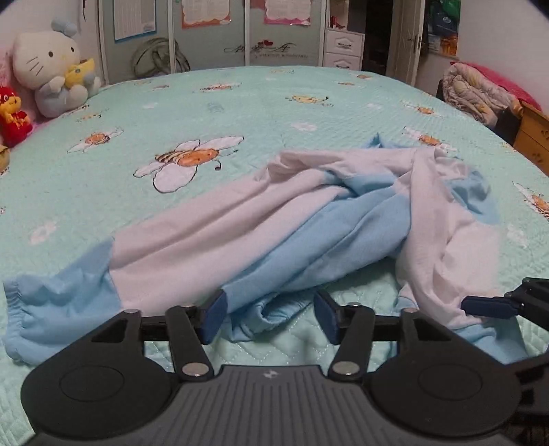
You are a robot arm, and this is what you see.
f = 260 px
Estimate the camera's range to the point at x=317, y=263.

180 millimeters

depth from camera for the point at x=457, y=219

222 millimeters

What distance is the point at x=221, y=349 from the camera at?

155 millimeters

